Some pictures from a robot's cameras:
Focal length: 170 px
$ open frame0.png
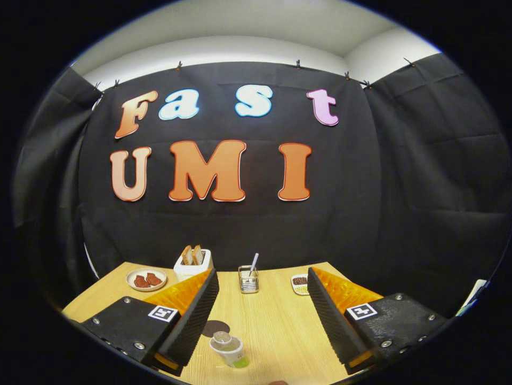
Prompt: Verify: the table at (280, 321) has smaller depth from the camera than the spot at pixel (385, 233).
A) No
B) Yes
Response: B) Yes

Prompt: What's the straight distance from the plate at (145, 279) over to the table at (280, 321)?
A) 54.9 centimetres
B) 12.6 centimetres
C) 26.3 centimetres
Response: A) 54.9 centimetres

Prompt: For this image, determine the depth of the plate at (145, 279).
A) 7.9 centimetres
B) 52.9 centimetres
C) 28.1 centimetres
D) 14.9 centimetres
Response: B) 52.9 centimetres

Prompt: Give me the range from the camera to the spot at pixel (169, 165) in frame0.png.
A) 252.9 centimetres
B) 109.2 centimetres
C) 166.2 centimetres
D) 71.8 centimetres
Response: D) 71.8 centimetres

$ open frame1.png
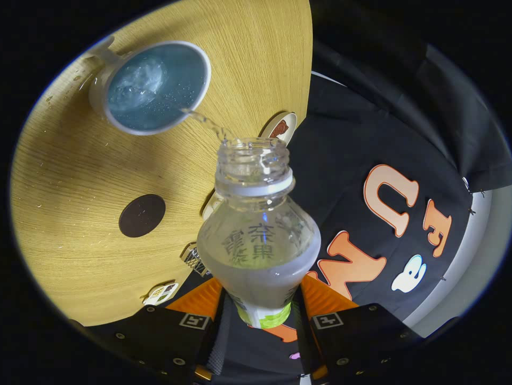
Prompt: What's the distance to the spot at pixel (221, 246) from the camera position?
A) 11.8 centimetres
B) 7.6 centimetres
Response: B) 7.6 centimetres

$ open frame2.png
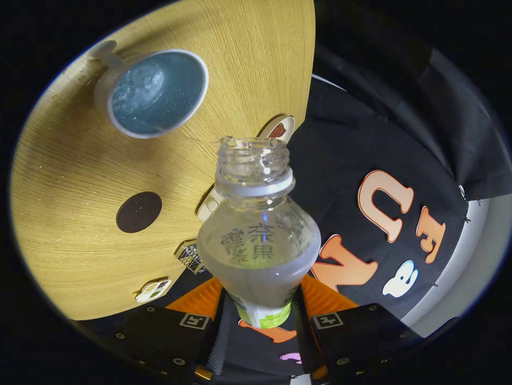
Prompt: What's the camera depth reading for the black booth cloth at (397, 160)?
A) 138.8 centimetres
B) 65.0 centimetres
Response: B) 65.0 centimetres

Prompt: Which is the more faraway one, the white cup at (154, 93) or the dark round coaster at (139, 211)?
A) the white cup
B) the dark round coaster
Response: B) the dark round coaster

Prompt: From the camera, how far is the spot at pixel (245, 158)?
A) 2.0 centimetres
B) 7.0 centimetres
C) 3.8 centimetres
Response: B) 7.0 centimetres

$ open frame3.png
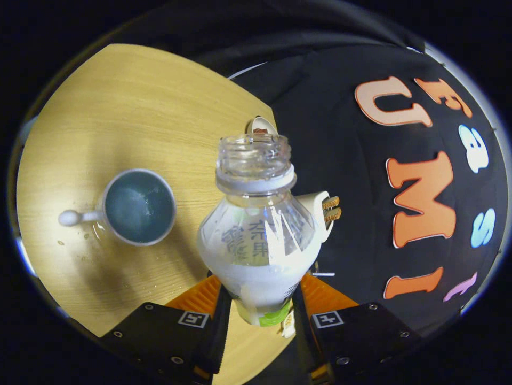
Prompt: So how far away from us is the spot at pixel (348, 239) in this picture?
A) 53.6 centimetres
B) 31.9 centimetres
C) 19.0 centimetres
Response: A) 53.6 centimetres

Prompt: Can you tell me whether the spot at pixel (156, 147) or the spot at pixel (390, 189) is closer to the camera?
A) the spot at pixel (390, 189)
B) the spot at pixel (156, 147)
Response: B) the spot at pixel (156, 147)

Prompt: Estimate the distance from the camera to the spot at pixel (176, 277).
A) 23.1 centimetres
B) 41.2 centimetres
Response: A) 23.1 centimetres

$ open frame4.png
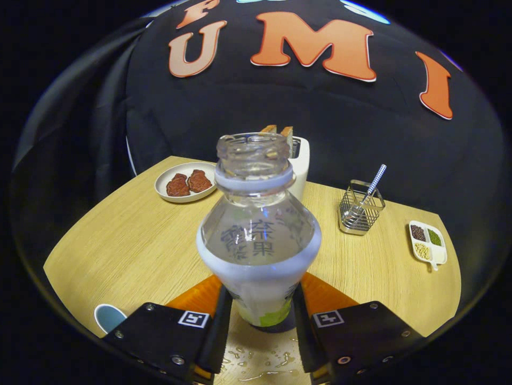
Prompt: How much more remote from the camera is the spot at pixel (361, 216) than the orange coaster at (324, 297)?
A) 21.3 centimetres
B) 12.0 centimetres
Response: A) 21.3 centimetres

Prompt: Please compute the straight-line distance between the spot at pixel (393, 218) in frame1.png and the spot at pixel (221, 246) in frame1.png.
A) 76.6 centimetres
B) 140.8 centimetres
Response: A) 76.6 centimetres

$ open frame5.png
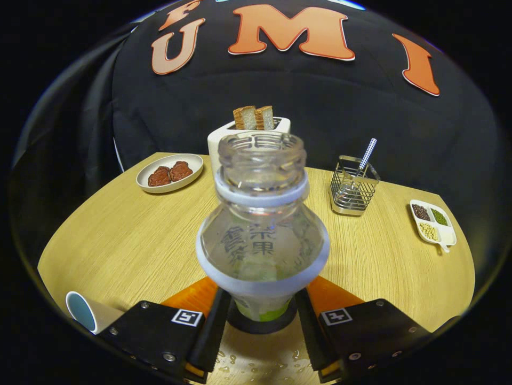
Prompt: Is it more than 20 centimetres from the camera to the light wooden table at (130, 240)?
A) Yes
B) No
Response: A) Yes

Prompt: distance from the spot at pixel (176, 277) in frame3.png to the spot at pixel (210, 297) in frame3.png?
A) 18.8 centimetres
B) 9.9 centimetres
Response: A) 18.8 centimetres

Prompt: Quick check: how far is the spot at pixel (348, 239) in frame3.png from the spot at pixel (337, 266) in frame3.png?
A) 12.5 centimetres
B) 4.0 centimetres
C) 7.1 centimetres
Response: A) 12.5 centimetres

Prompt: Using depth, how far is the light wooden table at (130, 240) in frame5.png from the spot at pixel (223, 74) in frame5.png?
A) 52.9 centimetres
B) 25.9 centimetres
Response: A) 52.9 centimetres

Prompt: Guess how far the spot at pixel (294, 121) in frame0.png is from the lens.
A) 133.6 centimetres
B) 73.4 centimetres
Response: B) 73.4 centimetres

